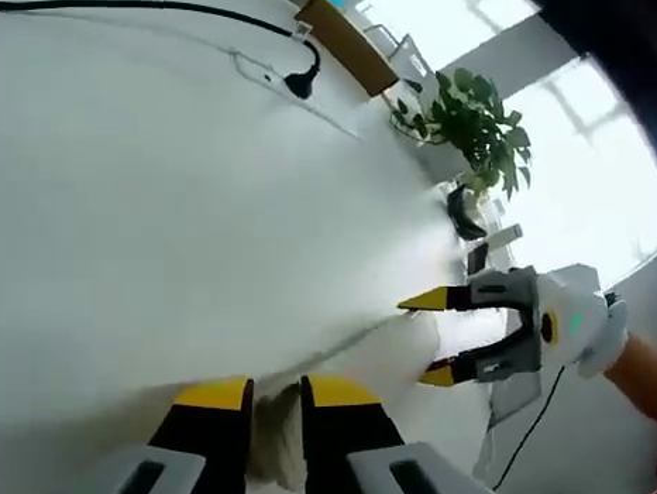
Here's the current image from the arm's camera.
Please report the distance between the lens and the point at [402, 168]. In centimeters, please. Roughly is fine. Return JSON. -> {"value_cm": 60}
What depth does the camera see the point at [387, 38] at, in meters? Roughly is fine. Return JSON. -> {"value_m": 2.65}
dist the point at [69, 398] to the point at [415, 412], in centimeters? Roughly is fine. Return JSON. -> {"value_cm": 28}
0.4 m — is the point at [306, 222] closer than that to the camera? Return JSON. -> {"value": true}
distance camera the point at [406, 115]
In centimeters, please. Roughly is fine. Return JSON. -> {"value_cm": 70}
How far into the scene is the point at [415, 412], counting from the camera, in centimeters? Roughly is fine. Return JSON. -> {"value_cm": 25}
